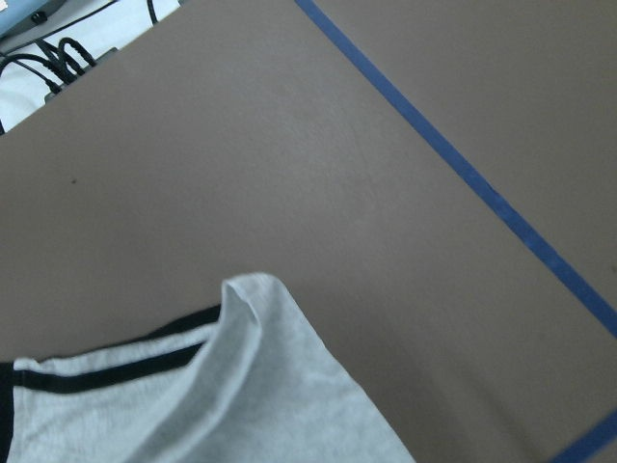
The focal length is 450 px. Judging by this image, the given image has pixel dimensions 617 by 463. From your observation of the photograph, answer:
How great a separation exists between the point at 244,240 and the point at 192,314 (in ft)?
0.185

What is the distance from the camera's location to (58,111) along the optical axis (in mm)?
350

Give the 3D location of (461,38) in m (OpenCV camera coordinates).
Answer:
(0.103, -0.131, 0.304)

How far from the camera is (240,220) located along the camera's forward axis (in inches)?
11.59

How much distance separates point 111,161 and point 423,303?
0.241 metres

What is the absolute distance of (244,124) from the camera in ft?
1.035

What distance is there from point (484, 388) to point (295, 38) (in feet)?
0.871

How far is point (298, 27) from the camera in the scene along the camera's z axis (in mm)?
332

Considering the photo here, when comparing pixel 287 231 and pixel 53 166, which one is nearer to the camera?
pixel 287 231

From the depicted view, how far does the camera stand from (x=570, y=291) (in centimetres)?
24.5

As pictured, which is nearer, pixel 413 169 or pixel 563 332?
pixel 563 332

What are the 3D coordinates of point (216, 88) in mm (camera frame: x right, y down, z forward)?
(-69, -105, 329)

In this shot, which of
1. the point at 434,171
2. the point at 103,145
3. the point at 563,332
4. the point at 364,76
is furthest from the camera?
the point at 103,145

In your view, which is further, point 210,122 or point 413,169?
point 210,122

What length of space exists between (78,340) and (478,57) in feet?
1.055

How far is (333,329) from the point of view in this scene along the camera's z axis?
10.35 inches

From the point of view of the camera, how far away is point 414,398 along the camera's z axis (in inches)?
9.61

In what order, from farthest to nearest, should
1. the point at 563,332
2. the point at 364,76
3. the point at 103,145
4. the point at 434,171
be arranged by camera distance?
the point at 103,145, the point at 364,76, the point at 434,171, the point at 563,332

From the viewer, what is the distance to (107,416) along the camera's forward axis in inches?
10.29

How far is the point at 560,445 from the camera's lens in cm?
22.5

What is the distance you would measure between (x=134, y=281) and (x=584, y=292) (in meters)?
0.271

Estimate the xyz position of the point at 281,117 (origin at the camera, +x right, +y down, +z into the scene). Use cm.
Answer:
(-1.9, -7.9, 31.2)

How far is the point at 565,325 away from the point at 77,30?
571 millimetres
